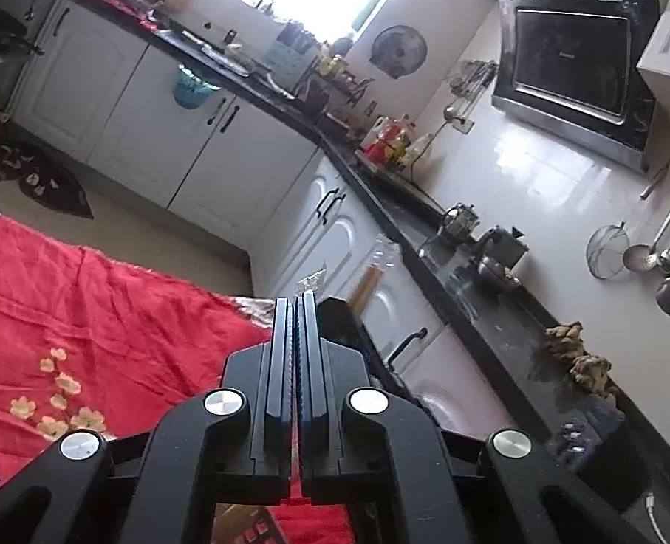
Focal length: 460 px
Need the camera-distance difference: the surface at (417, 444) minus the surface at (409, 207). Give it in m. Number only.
-1.47

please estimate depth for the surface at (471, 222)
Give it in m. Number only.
1.46

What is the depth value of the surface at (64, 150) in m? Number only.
1.62

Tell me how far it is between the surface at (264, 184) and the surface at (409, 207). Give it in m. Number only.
0.68

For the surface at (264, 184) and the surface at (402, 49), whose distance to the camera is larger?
surface at (402, 49)

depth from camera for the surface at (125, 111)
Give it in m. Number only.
1.60

